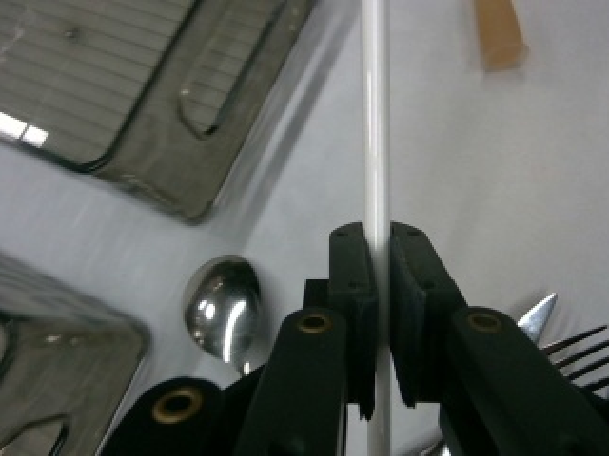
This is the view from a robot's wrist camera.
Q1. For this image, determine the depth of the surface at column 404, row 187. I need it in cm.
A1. 19.1 cm

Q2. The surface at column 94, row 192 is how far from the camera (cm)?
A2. 22.5 cm

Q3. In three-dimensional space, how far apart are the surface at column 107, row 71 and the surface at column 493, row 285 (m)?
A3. 0.233 m

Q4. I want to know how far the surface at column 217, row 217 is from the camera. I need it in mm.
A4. 207 mm

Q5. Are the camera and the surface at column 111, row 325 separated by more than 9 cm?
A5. yes

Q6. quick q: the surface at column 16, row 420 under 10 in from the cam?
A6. yes

